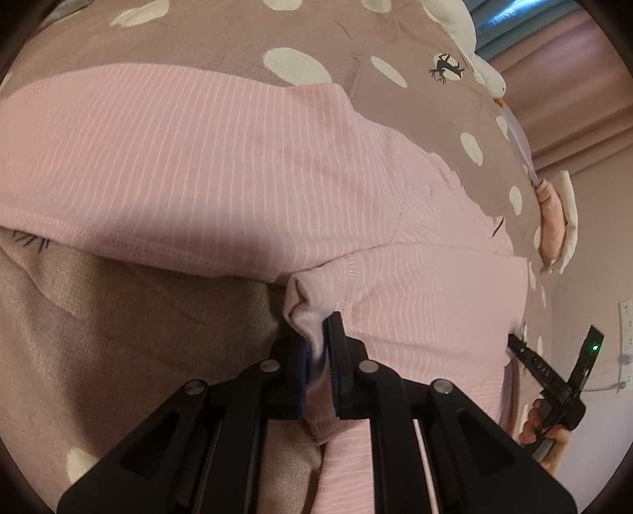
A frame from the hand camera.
### Camera distance of the spot at pixel x=324, y=310?
Approx. 10.7 centimeters

### Report the depth value at the spot at pixel x=324, y=157.
Approx. 13.5 centimeters

### Depth to the spot at pixel x=254, y=148, please.
Approx. 12.0 centimeters

### What depth does the camera see the spot at pixel x=211, y=163 at?
Approx. 10.5 centimeters

### Let me know the depth of the spot at pixel x=218, y=105.
Approx. 11.5 centimeters

